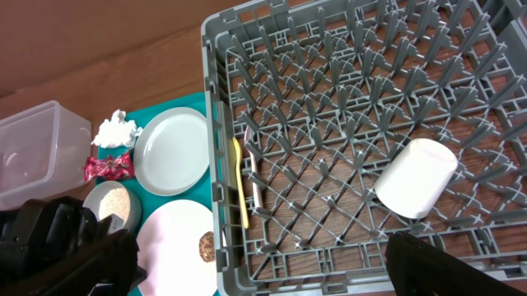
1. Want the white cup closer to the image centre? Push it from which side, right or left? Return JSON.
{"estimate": "right"}
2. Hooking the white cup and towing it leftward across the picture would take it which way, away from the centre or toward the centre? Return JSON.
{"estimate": "toward the centre"}
